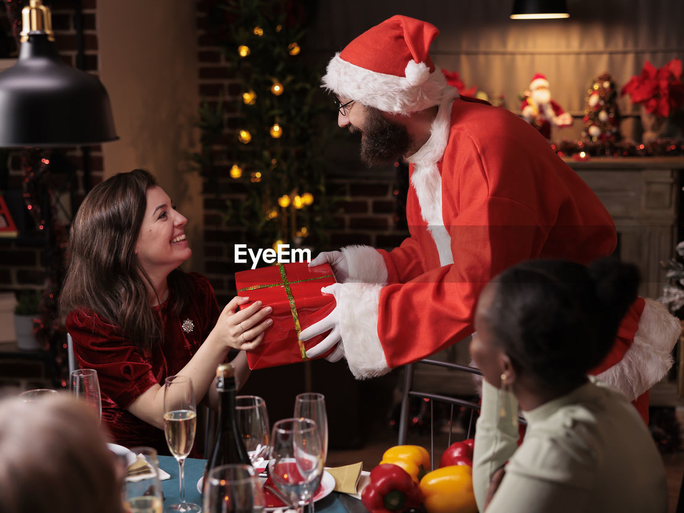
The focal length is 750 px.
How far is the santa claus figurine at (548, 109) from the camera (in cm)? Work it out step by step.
Endpoints: (534, 74), (569, 126)
Actual span: about 28.6 cm
Span in pixels = sqrt((569 - 534)^2 + (126 - 74)^2) = 63 px
Depth = focal length * actual span / span in pixels = 750 * 28.6 / 63 = 340.5 cm
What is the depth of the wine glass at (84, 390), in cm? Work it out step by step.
Endpoints: (95, 370), (99, 419)
Actual span: about 8.8 cm
Span in pixels = sqrt((99 - 95)^2 + (419 - 370)^2) = 49 px
Depth = focal length * actual span / span in pixels = 750 * 8.8 / 49 = 134.7 cm
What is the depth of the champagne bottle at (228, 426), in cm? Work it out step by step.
Endpoints: (219, 365), (238, 463)
Actual span: about 16.3 cm
Span in pixels = sqrt((238 - 219)^2 + (463 - 365)^2) = 100 px
Depth = focal length * actual span / span in pixels = 750 * 16.3 / 100 = 122.2 cm
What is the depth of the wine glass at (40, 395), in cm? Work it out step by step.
Endpoints: (19, 397), (57, 391)
Actual span: about 6.9 cm
Span in pixels = sqrt((57 - 19)^2 + (397 - 391)^2) = 38 px
Depth = focal length * actual span / span in pixels = 750 * 6.9 / 38 = 136.2 cm
